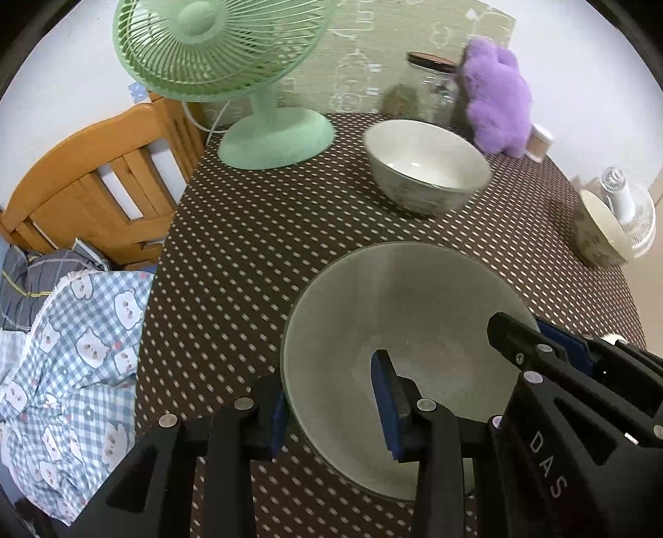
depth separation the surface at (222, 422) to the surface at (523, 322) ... 3.9 centimetres
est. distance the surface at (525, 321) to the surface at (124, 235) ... 77.5 centimetres
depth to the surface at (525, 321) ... 10.1 centimetres
